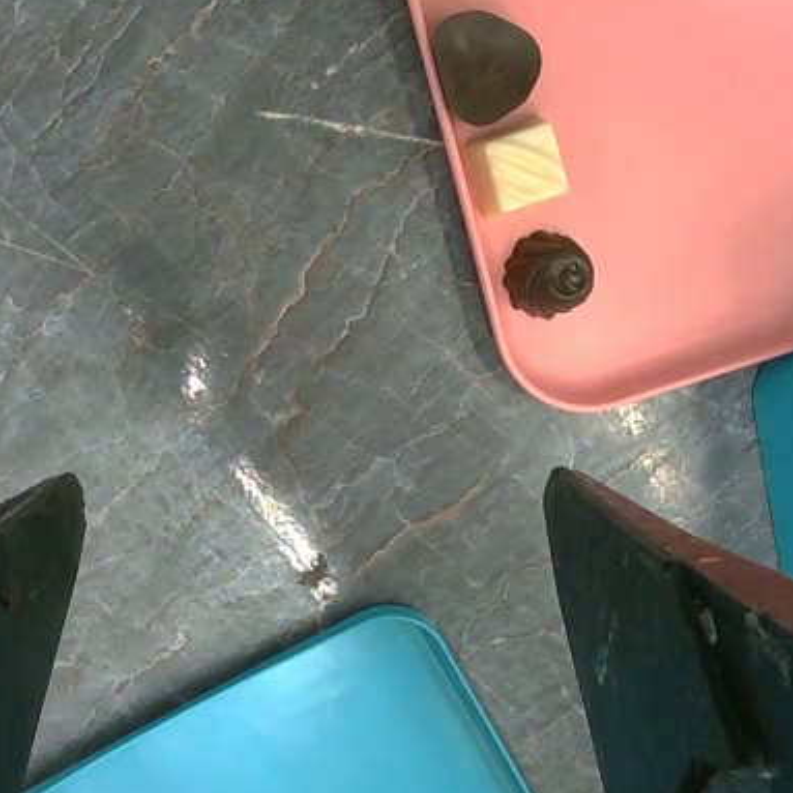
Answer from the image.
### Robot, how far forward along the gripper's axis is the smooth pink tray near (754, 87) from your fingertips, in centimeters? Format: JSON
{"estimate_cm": 17.0}

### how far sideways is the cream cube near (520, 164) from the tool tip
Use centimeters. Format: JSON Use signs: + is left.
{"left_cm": -6.4}

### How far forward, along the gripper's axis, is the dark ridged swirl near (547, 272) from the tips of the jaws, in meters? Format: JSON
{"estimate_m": 0.115}

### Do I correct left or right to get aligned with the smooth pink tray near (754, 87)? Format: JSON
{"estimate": "right"}

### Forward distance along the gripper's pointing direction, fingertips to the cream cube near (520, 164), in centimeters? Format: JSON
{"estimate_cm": 13.6}

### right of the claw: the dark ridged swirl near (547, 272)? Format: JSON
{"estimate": true}

